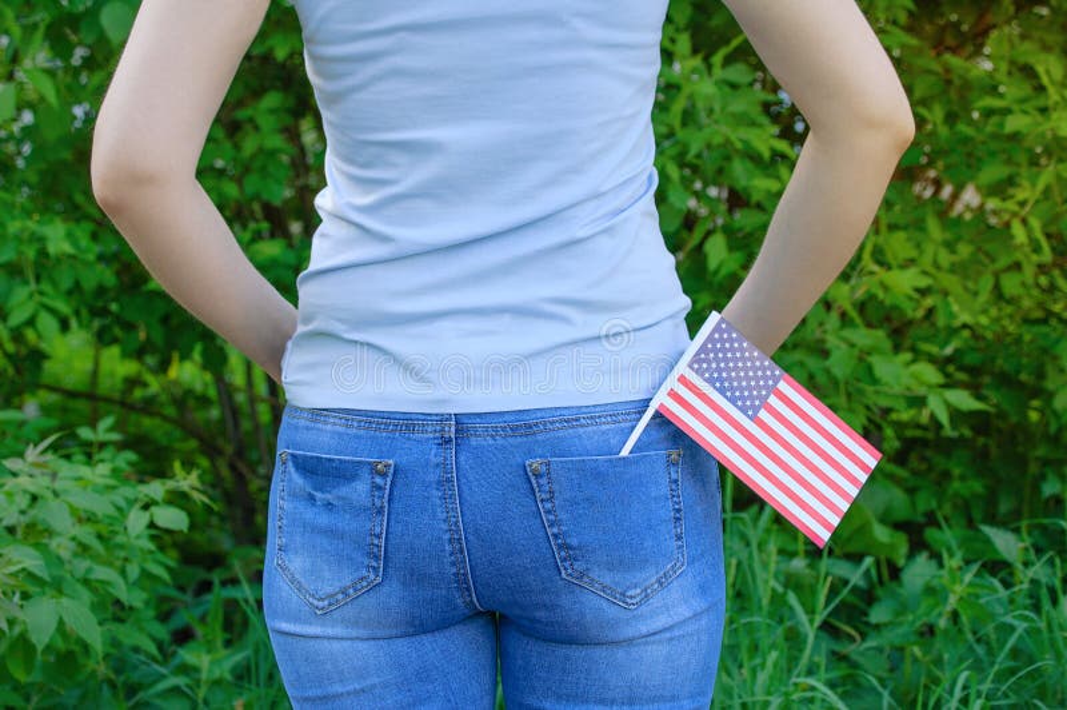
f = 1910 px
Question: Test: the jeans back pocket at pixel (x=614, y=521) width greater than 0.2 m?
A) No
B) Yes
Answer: A) No

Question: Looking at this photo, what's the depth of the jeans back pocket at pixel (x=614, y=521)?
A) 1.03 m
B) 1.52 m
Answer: B) 1.52 m

